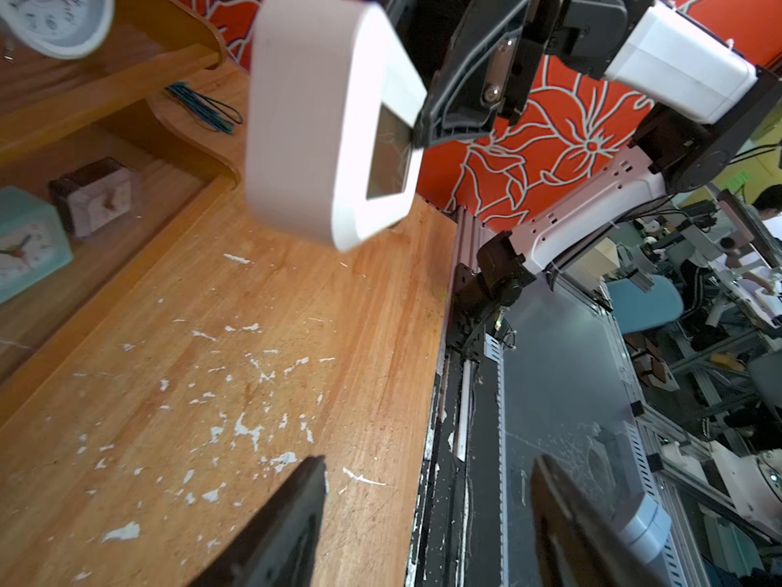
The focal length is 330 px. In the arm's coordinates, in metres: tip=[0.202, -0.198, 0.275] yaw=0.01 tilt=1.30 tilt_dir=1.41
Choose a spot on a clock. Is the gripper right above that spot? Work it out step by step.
Clock: at (62, 27)
Where the gripper would land: (246, 571)
Error right in the image ≈ -0.241 m
Error up in the image ≈ 0.241 m
Image right, in the arm's axes = (cos(yaw), sin(yaw)) = (cos(0.01), sin(0.01)) = (1.000, 0.010)
Image up, in the arm's axes = (-sin(yaw), cos(yaw)) = (-0.010, 1.000)
Move = error right · image right + error up · image up = -0.241 · (1.000, 0.010) + 0.241 · (-0.010, 1.000) = (-0.243, 0.239) m
New position = tip + move = (0.202, -0.198) + (-0.243, 0.239) = (-0.041, 0.041) m
Distance to move = √((-0.243)² + 0.239²) = 0.341 m
Lined up (within 0.02 m)? 0.341 ≥ 0.02, so no
